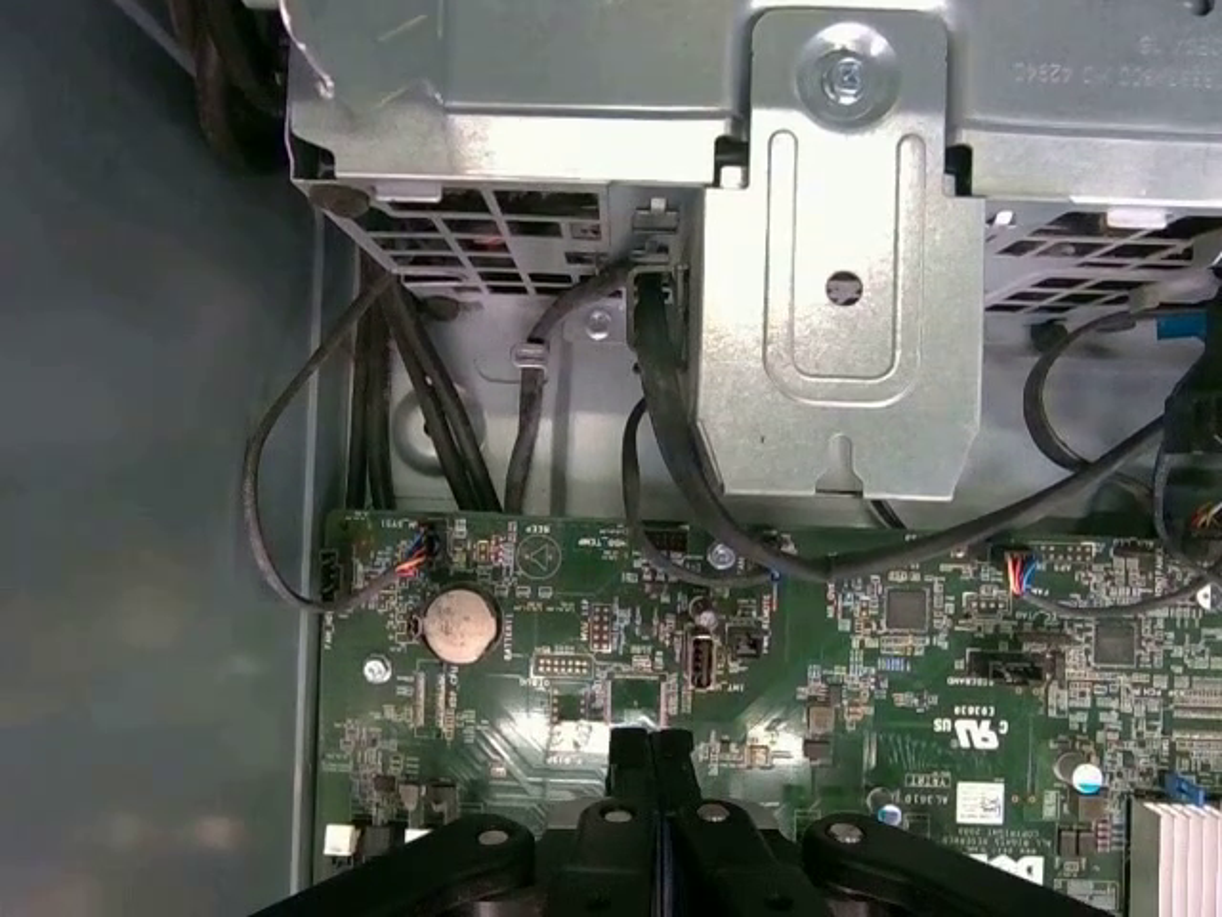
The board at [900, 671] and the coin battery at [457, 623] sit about 122 millimetres from each other.
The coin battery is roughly 21 millimetres across.
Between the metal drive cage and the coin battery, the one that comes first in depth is the metal drive cage.
